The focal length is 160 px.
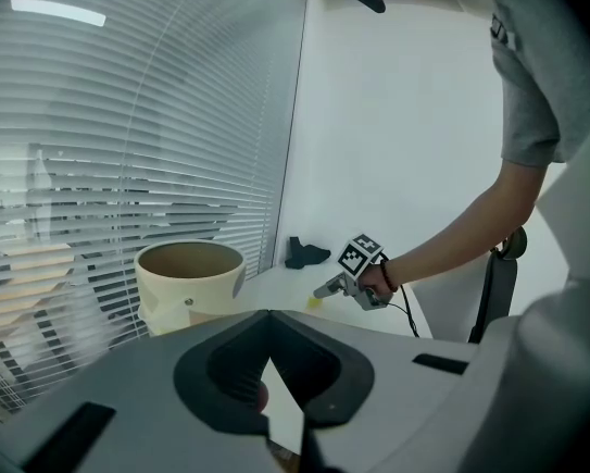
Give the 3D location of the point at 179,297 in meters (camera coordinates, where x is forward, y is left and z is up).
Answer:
(0.163, 0.136, -0.075)

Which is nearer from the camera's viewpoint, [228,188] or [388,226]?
[228,188]

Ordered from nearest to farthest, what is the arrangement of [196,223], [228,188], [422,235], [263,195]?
[196,223], [228,188], [263,195], [422,235]

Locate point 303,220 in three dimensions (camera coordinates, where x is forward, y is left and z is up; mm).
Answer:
(892, -48, 89)

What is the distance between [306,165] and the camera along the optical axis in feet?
2.60

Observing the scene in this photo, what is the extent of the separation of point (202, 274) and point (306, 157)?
2.343 ft

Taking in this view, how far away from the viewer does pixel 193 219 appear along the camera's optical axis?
35.5cm

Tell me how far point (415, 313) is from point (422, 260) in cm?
35.9

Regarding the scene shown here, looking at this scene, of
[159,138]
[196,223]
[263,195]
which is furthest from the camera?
[263,195]

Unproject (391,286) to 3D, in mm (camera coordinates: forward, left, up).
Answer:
(329, -210, -108)

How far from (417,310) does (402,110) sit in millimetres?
898

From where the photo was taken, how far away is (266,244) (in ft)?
2.25

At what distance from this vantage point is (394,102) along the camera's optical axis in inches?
24.52

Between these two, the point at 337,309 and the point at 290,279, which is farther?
the point at 290,279

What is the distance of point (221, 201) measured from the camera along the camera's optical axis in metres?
0.42

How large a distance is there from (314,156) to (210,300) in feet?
2.68

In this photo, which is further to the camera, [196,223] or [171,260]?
[196,223]

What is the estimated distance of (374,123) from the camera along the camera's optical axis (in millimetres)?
678

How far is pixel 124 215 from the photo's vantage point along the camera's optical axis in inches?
8.17

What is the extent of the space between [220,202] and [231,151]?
0.15 metres

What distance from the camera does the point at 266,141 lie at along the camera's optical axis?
53.1 centimetres

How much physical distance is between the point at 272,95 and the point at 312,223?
24.77 inches

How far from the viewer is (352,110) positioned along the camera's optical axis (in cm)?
68.5
